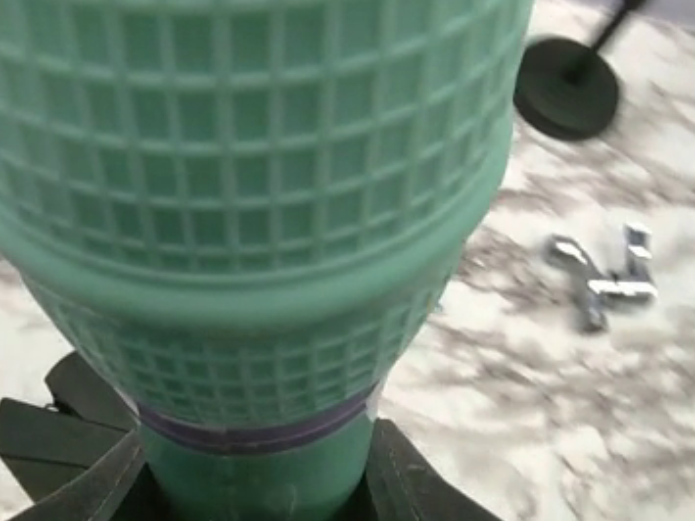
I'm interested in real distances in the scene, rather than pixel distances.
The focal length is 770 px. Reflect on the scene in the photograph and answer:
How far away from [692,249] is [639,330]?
10.5 centimetres

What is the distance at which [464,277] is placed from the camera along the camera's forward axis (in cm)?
61.1

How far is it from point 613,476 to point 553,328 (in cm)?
12.1

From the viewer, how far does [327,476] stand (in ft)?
0.342

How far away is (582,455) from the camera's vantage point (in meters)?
0.565

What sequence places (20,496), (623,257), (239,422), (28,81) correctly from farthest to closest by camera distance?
(623,257)
(20,496)
(239,422)
(28,81)

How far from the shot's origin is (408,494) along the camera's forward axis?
0.098m

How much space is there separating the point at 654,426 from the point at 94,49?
2.010 feet

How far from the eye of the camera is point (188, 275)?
0.212 ft

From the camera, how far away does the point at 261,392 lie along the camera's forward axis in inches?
3.08

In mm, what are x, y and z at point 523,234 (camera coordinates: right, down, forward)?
(144, -20, 644)

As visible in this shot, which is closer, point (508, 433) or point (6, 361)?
point (6, 361)

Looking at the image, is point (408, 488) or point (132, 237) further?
point (408, 488)

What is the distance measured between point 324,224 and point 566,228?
0.623 m

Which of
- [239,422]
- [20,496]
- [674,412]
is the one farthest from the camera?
[674,412]

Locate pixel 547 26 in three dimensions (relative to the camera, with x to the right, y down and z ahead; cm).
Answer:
(19.0, -22.1, 76.7)

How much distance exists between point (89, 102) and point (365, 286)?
0.028 metres

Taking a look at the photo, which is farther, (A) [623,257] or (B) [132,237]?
(A) [623,257]

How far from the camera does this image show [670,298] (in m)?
0.651

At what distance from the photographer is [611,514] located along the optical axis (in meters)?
0.549

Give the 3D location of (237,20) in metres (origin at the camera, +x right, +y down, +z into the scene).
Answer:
(-0.007, -0.015, 0.051)

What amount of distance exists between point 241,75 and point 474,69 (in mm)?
19

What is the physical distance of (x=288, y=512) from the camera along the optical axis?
0.106 metres
